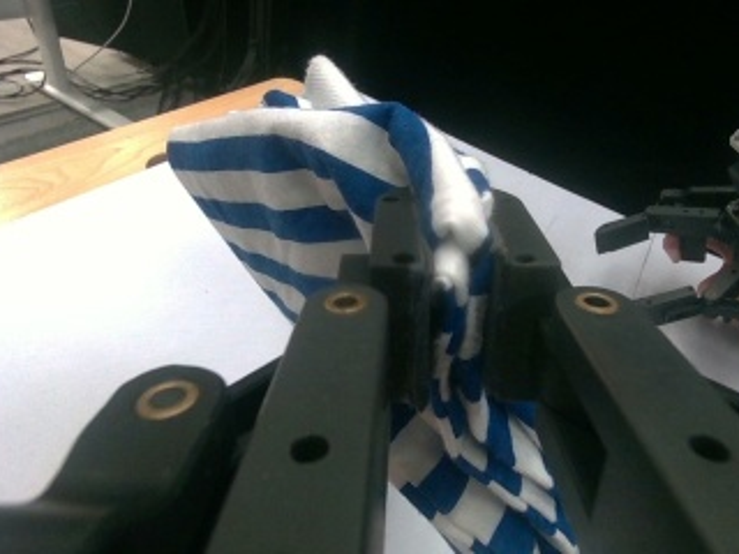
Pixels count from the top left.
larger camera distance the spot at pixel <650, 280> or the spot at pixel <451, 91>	the spot at pixel <451, 91>
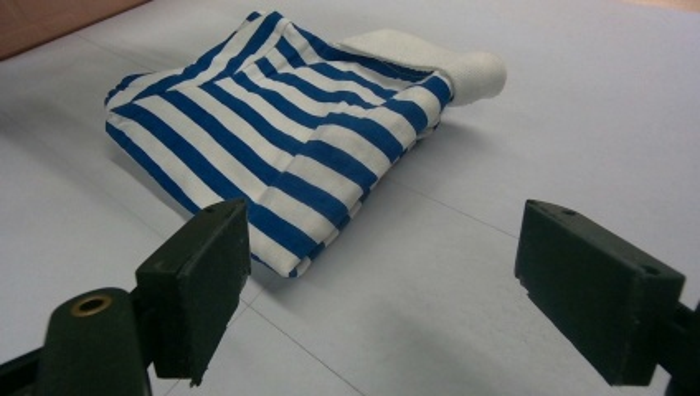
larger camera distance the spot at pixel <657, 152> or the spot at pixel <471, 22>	the spot at pixel <471, 22>
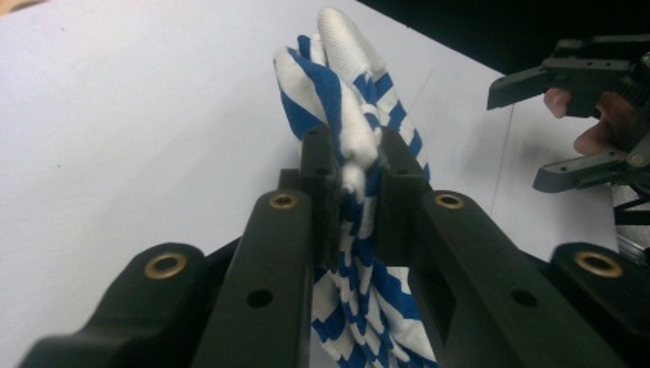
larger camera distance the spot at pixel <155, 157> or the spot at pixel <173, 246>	the spot at pixel <155, 157>
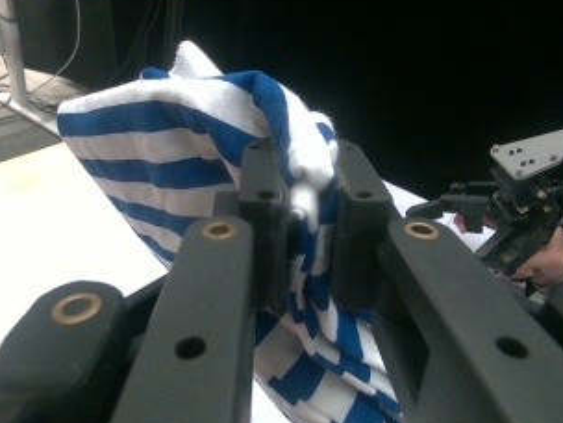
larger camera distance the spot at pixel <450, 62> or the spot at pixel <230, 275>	the spot at pixel <450, 62>
